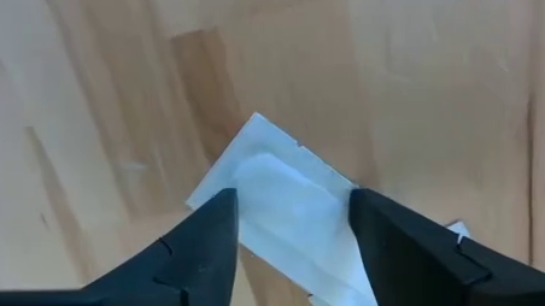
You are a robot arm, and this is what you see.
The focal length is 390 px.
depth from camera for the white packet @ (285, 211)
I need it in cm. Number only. 8.7
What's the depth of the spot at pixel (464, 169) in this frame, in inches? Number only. 3.4
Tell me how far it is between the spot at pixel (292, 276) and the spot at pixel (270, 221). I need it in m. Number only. 0.017
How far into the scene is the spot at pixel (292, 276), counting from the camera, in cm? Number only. 9.4
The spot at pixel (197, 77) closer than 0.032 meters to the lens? No.
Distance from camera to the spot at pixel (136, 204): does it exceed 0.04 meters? Yes.
